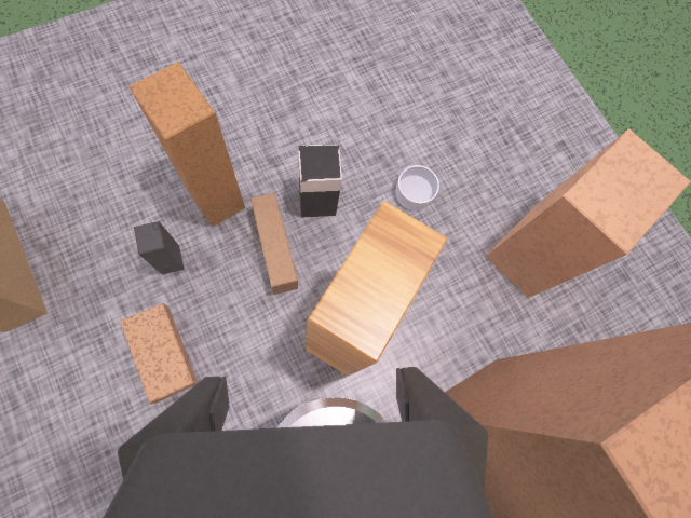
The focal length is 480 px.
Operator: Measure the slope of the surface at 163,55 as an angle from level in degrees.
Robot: 0°.
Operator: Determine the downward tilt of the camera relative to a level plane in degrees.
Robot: 73°.
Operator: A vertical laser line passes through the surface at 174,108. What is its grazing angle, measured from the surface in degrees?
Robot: 90°.
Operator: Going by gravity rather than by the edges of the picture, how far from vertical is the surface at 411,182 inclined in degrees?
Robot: 90°.
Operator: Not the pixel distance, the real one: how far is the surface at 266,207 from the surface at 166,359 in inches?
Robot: 5 inches.
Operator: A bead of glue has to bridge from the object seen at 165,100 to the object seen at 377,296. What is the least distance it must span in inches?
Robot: 4 inches.
